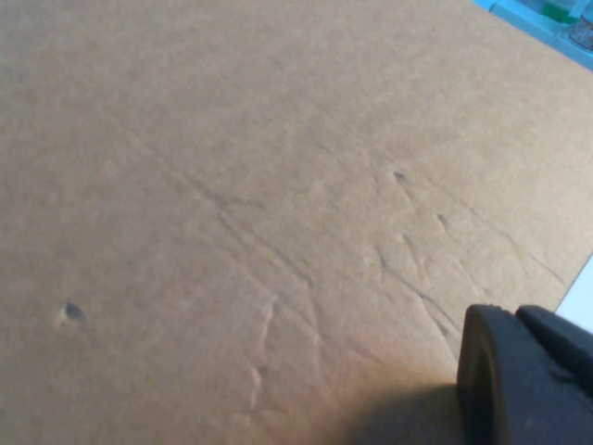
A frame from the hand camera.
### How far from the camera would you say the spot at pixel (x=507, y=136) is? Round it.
19 cm.

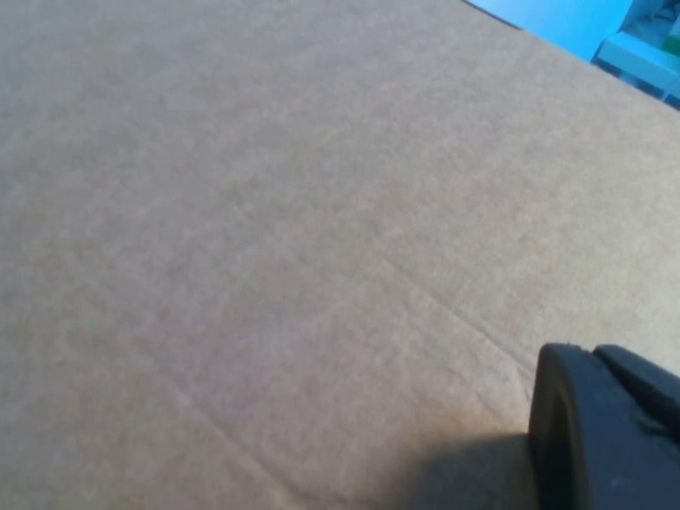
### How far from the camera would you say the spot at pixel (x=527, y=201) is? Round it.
17 cm.

